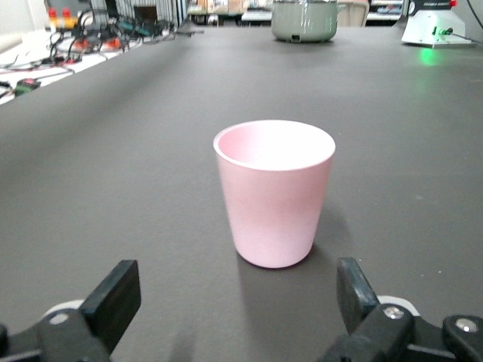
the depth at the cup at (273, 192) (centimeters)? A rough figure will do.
around 19 cm
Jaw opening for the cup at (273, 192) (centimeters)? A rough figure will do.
around 6 cm
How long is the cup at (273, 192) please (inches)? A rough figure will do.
around 4 in
